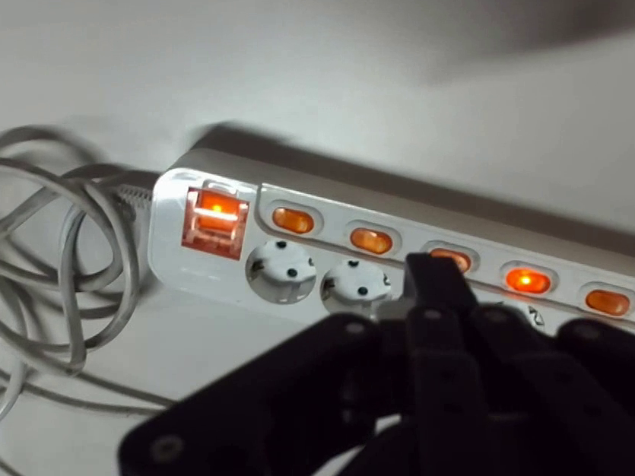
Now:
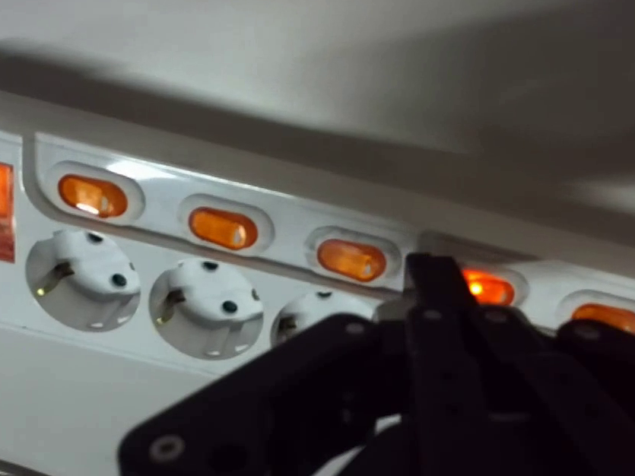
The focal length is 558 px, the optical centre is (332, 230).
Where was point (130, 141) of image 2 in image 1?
[319, 188]
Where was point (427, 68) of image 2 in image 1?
[496, 142]
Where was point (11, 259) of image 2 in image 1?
[237, 258]
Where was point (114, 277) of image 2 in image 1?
[289, 271]
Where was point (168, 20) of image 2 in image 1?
[334, 112]
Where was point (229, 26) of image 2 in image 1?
[372, 116]
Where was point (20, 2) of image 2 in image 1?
[243, 100]
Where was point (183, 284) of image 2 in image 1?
[334, 275]
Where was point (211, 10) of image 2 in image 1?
[362, 106]
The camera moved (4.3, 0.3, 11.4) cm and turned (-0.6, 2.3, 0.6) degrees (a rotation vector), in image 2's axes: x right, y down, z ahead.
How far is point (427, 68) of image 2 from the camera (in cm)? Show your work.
Same point in image 1: (496, 142)
Lens distortion: small
Without the rotation = (496, 142) rotated by (0.6, -2.3, -0.6) degrees = (471, 135)
Disparity in y = 135 - 68 = 67 px
Pixels from centre = 135 - 230 = -95 px
Depth = (focal length × move down - pixels from centre × move ahead) / disparity = (558 × 0.3 - (-95) × 11.4) / 67 = (167.4 - (-1083)) / 67 = 1250.4 / 67 = 18.7 cm
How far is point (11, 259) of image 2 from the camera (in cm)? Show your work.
Same point in image 1: (237, 258)
Lens distortion: small
Without the rotation = (237, 258) rotated by (0.6, -2.3, -0.6) degrees = (214, 253)
Disparity in x = 214 - 11 = 203 px
Pixels from centre = 214 - 332 = -118 px
Depth = (focal length × move right - pixels from centre × move ahead) / disparity = (558 × 4.3 - (-118) × 11.4) / 203 = (2399.4 - (-1345.2)) / 203 = 3744.6 / 203 = 18.4 cm
